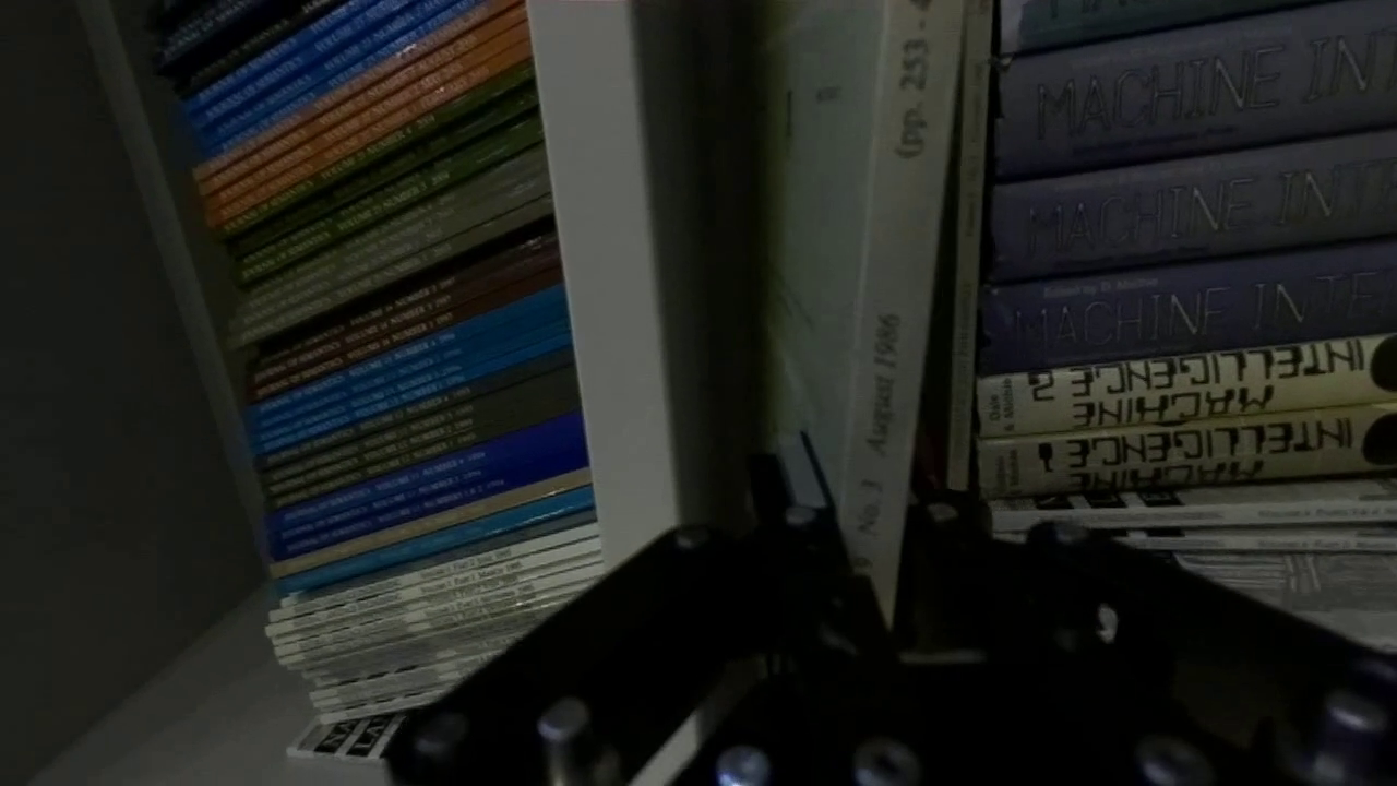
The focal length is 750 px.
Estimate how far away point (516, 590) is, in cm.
36.6
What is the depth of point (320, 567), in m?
0.391
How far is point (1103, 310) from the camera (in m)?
0.297
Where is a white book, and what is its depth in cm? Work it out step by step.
Location: (1288, 378)
Edge pixels: (1185, 355), (1192, 419)
Size in the image = √((1192 − 1185)² + (419 − 355)²) = 64 px
Physical size ≈ 2.7 cm
Depth = focal length × physical size / size in the image = 750 × 2.7 / 64 = 31.6 cm
